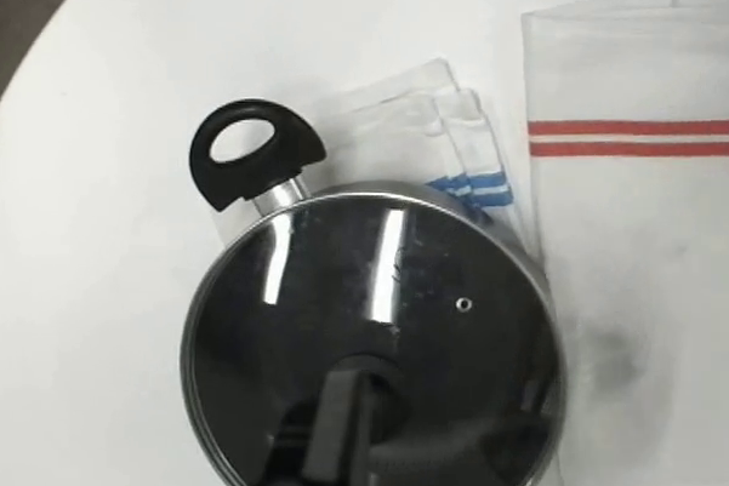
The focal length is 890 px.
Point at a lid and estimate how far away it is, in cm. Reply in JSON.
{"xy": [366, 276], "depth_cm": 53.8}
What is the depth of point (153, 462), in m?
0.733
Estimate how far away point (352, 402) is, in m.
0.143
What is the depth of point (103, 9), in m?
0.631
